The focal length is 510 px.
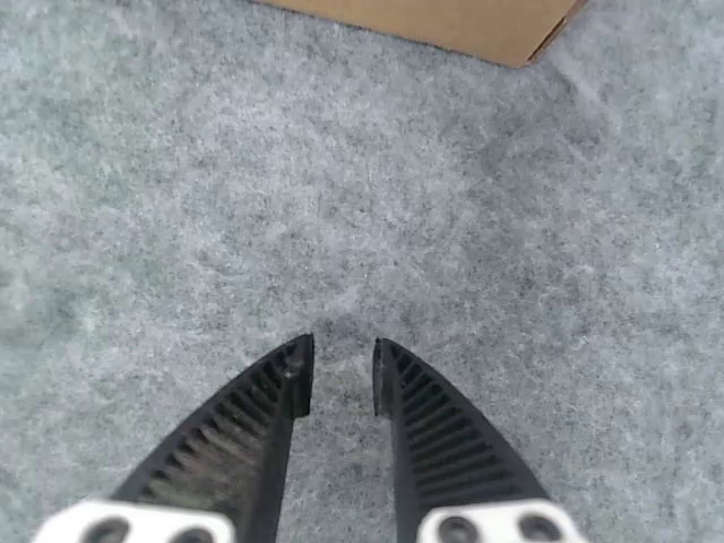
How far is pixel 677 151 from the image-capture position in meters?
0.166

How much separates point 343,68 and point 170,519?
12.7cm

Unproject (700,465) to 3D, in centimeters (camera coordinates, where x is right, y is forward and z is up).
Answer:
(9.8, 15.3, -5.8)

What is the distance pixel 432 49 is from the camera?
0.158m

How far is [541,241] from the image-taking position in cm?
15.4

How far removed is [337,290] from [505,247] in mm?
52

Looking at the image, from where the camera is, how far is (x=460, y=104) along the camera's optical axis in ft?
0.514

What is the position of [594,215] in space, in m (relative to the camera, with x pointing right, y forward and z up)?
(0.069, 0.158, 0.018)

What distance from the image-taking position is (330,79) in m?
0.152

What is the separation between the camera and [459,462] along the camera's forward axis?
0.092m

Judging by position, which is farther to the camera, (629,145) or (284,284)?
(629,145)

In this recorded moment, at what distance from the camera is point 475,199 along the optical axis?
0.153 m

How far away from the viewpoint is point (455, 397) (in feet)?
0.355

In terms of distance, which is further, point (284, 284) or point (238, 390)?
point (284, 284)

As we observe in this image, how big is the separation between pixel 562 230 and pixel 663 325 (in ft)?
0.140

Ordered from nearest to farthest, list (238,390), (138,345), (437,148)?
(238,390) → (138,345) → (437,148)

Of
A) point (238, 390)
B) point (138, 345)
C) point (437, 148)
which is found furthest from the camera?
point (437, 148)

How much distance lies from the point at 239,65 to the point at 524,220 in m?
0.095

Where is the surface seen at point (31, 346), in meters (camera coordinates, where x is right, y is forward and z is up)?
(-0.085, 0.128, -0.019)

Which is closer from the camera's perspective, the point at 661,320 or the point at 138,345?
the point at 138,345

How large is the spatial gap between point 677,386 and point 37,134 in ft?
0.643

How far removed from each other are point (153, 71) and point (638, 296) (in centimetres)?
15.7

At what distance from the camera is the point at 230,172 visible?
0.143 metres
